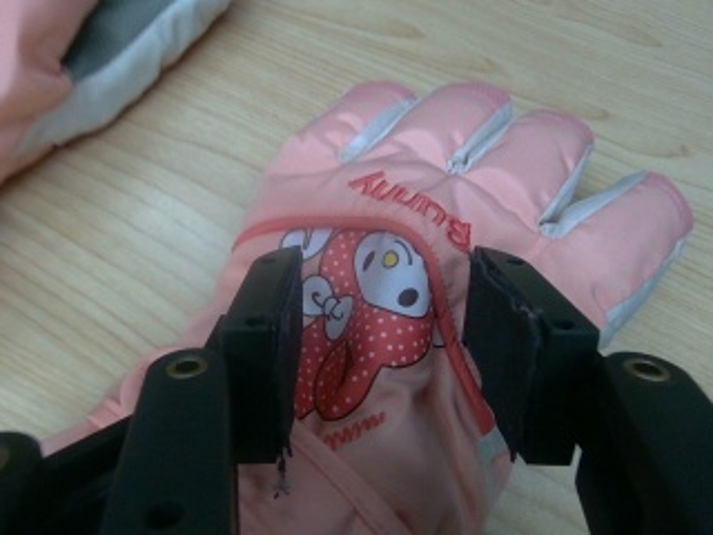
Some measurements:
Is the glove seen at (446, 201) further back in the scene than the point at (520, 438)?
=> yes
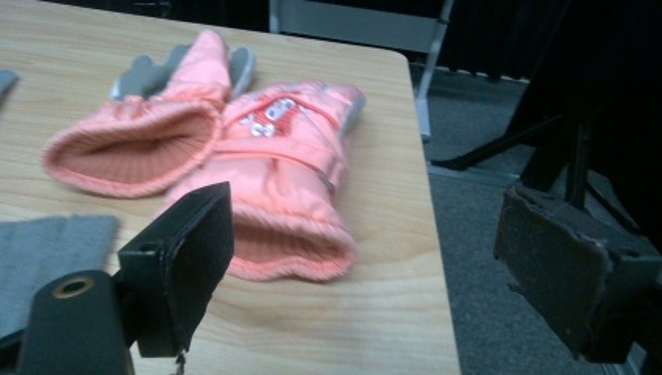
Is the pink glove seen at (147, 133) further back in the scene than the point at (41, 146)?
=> no
